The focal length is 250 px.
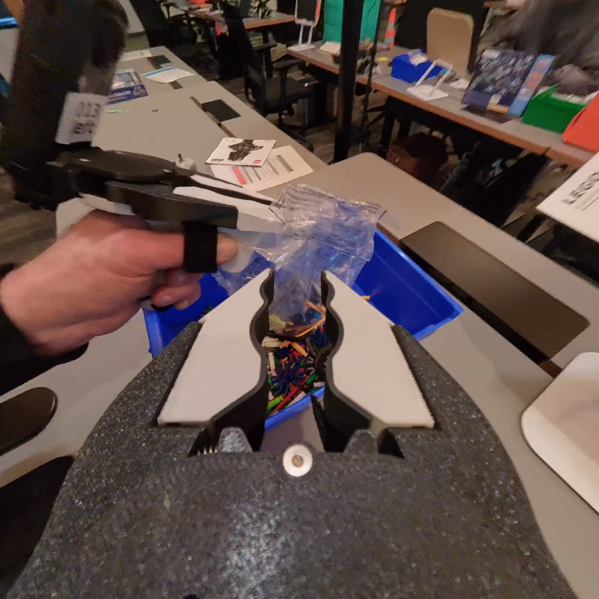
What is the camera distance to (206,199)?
16.1 cm

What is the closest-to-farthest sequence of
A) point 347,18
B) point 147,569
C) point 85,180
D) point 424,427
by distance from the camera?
point 147,569 → point 424,427 → point 85,180 → point 347,18

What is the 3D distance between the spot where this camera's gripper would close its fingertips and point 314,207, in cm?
6.2

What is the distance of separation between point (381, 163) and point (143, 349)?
1.977 feet

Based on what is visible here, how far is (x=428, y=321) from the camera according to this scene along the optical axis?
0.277 meters

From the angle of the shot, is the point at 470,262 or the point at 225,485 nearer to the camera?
the point at 225,485

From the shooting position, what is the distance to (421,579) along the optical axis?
0.124 feet

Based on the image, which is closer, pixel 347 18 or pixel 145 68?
pixel 347 18

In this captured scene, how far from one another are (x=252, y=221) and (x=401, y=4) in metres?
5.538

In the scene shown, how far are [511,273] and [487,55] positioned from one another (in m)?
1.624

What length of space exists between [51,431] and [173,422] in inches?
14.03

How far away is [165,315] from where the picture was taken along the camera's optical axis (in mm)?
331

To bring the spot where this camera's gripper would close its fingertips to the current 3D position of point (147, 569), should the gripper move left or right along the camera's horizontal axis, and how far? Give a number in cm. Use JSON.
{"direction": "left", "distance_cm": 2.4}

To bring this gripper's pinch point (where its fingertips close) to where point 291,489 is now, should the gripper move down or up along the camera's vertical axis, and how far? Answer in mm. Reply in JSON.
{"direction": "down", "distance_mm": 51}

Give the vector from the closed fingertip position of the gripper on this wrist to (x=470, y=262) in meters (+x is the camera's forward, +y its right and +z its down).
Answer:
(0.247, 0.272, -0.043)

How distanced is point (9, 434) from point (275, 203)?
0.389m

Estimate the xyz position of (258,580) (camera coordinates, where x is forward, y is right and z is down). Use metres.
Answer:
(0.038, -0.006, 0.042)

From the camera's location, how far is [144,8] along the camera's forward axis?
332.2cm

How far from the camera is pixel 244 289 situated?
0.114 metres

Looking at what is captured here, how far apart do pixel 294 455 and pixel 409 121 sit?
2.641 meters

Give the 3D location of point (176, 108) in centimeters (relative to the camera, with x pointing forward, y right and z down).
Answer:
(112.0, -54.7, -85.3)

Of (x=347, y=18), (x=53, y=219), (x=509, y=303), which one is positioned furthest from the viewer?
(x=53, y=219)

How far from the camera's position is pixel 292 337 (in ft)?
1.039

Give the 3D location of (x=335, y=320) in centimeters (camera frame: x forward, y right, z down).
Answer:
(10.0, 1.4, 0.8)

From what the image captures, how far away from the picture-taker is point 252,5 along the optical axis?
10.287ft

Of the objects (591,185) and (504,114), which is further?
(504,114)

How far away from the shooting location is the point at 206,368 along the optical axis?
76mm
